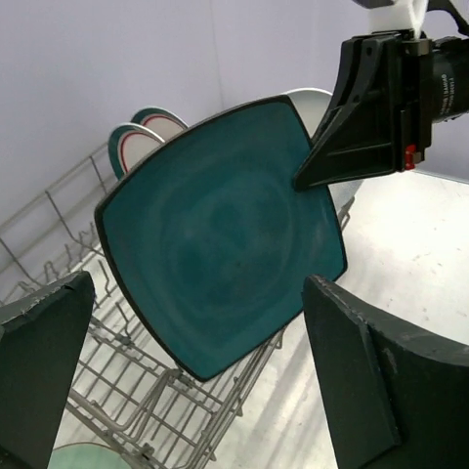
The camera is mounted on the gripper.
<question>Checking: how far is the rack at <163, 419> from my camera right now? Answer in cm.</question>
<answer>52 cm</answer>
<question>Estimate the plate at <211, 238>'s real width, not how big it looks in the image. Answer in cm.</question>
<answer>16 cm</answer>
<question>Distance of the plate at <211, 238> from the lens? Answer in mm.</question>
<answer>292 mm</answer>
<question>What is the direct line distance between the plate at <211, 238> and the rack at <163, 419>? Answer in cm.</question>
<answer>34 cm</answer>
